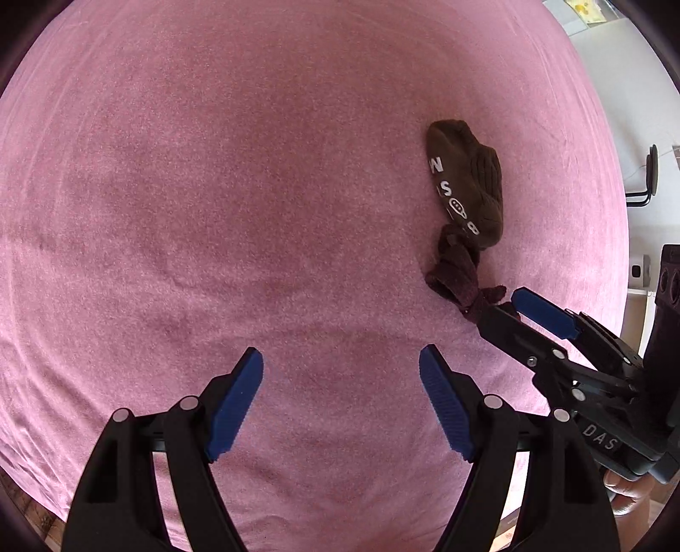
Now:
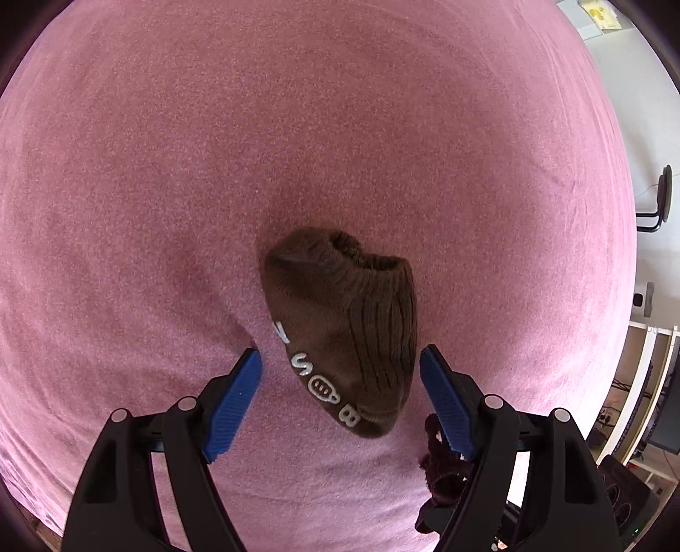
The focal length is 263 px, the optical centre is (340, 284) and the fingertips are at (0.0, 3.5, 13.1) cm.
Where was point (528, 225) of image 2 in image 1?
[538, 155]
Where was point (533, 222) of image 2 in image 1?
[542, 155]
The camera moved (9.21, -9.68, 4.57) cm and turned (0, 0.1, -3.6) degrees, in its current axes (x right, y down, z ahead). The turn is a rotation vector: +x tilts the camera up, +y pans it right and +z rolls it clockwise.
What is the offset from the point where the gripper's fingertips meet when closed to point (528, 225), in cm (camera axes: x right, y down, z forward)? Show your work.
In image 1: (538, 155)
Lens distortion: too large to triangulate
Depth by eye ≈ 17.9 cm
Right of the camera ≈ 16.1 cm
Down from the camera ≈ -5.1 cm
Offset = (right, down, depth) - fingertips = (16.1, -5.1, 17.9) - (0.0, 3.5, 13.1) = (16.1, -8.6, 4.8) cm
Between the fingers? no
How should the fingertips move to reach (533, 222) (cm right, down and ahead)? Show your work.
In image 1: (542, 155)
Lens distortion: too large to triangulate
Depth by eye ≈ 18.1 cm
Right of the camera ≈ 17.0 cm
Down from the camera ≈ -5.4 cm
Offset = (right, down, depth) - fingertips = (17.0, -5.4, 18.1) - (0.0, 3.5, 13.1) = (17.0, -8.9, 5.0) cm
Between the fingers? no
